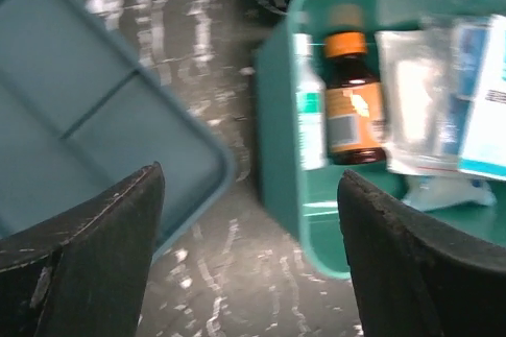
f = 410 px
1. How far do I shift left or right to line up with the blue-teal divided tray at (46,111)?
152 mm to the left.
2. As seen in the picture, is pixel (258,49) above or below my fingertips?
In the picture, pixel (258,49) is above the fingertips.
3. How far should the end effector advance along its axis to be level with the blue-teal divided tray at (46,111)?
119 mm along the approach axis.
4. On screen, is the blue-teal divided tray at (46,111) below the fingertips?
No.
